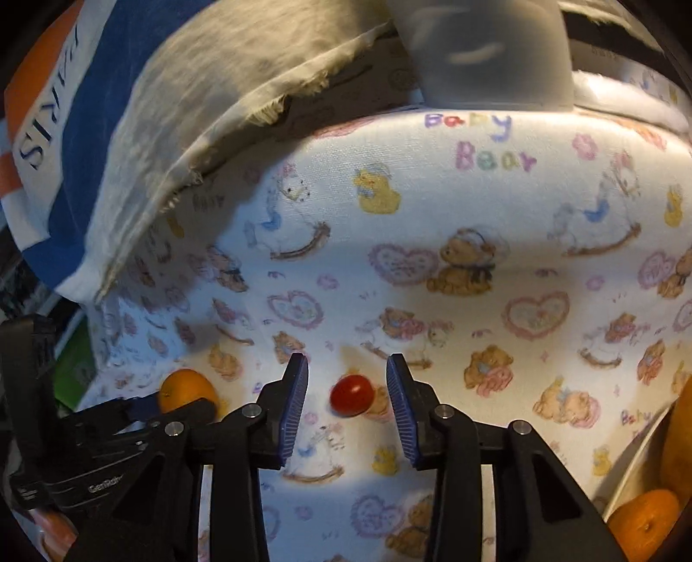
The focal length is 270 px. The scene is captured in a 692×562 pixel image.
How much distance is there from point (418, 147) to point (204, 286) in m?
0.168

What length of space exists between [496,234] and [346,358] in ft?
0.387

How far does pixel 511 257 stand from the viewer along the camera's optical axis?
8.9 cm

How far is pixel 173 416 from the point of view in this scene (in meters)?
0.127

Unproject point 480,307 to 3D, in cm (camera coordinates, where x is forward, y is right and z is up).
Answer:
(11.3, 6.2, -0.7)

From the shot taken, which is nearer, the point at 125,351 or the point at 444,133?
the point at 444,133

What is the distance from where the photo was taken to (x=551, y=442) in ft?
0.316

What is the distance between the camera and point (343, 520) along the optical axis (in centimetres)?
10.3

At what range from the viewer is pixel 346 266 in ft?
0.392

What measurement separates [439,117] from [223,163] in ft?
0.307

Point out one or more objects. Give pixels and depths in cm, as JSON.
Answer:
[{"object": "glossy cherry tomato", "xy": [351, 396], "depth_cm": 14.7}]

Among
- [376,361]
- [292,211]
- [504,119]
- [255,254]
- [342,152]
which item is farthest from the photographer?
[376,361]

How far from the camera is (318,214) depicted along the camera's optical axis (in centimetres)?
10.4

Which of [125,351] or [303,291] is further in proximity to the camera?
[125,351]

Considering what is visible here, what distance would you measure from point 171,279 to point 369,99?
199 mm

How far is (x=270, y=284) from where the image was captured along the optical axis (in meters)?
0.147

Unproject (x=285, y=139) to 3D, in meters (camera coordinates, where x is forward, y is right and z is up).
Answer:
(0.095, -0.025, 0.063)

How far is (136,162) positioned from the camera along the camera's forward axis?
7.2 centimetres
